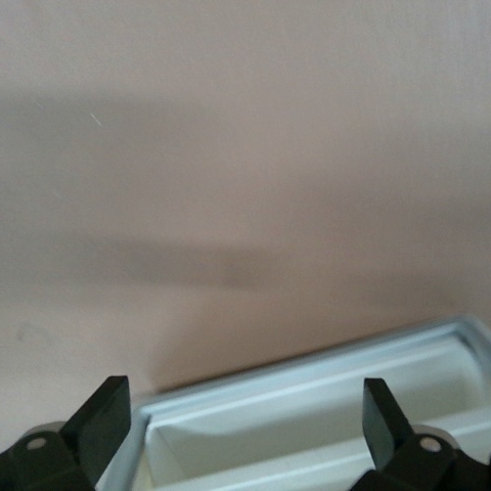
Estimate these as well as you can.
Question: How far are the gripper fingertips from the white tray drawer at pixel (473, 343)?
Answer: I'd put it at 195 millimetres.

